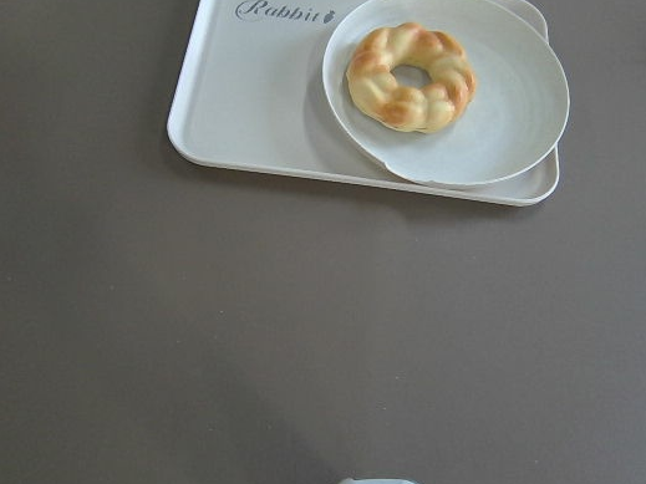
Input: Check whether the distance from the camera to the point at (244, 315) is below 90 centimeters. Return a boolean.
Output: true
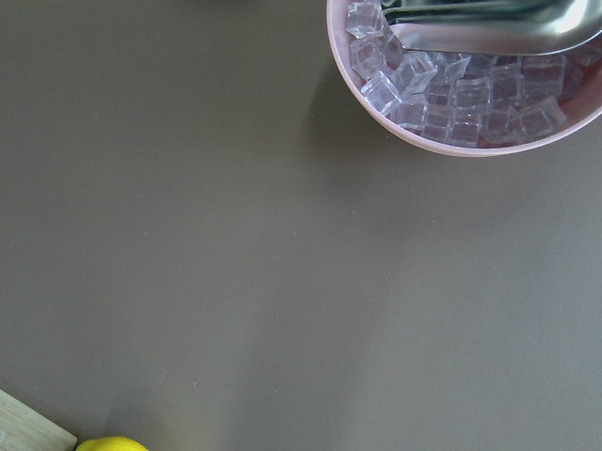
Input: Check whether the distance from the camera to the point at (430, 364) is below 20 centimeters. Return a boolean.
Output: false
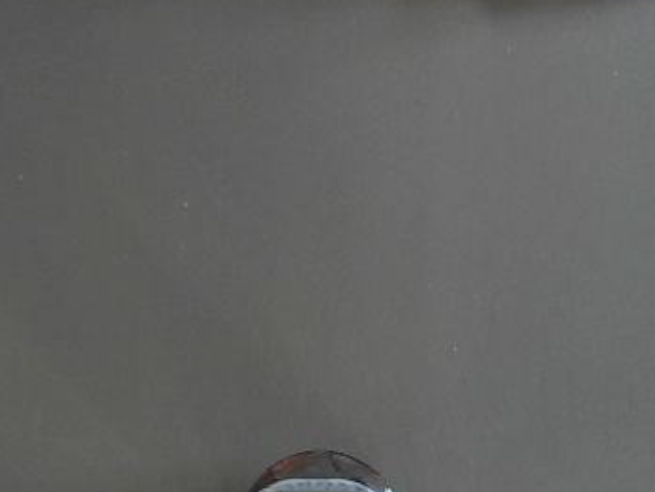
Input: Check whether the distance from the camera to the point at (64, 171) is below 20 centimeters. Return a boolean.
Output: false
